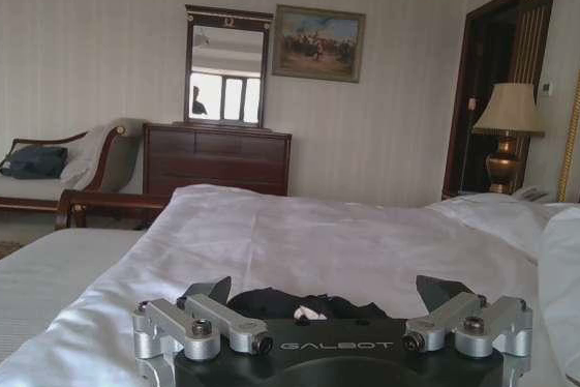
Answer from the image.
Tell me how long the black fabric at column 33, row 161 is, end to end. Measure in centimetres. 49
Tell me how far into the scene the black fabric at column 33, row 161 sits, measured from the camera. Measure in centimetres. 305
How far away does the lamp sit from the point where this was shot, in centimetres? 250
